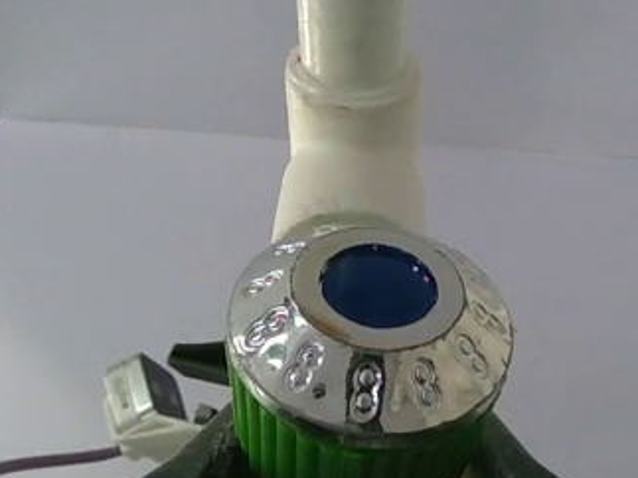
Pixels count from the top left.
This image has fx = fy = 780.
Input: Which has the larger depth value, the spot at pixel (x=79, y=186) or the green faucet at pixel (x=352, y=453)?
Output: The spot at pixel (x=79, y=186)
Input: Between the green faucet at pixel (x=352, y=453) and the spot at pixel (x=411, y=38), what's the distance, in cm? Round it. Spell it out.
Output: Seventy-three centimetres
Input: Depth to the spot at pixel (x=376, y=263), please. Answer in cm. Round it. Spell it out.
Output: Ten centimetres
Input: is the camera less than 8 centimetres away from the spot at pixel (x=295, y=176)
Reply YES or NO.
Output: NO
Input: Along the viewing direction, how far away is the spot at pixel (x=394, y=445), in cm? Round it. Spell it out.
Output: Nine centimetres
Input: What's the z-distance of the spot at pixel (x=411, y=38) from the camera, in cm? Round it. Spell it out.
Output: Seventy-seven centimetres
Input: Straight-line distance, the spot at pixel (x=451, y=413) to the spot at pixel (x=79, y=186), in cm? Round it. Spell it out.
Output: Ninety centimetres
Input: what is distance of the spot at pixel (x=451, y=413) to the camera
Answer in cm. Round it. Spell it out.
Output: Nine centimetres
